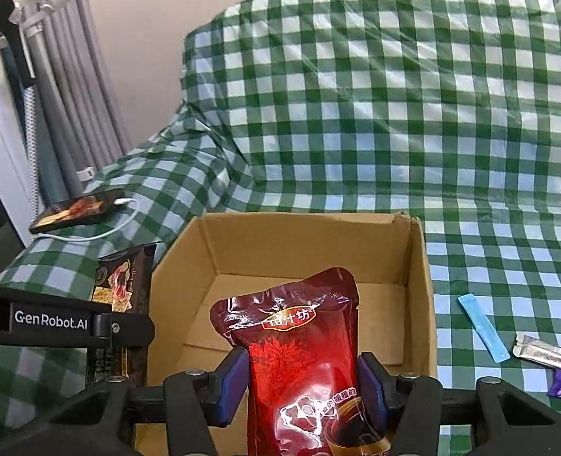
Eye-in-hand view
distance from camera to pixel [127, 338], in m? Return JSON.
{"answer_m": 0.174}
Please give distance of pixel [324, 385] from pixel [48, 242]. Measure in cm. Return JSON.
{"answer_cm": 45.4}
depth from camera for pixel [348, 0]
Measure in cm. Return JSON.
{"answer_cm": 55.4}
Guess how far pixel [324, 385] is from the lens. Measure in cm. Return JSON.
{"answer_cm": 12.9}
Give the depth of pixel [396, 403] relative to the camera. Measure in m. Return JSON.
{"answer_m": 0.081}
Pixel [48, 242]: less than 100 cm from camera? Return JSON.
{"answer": true}
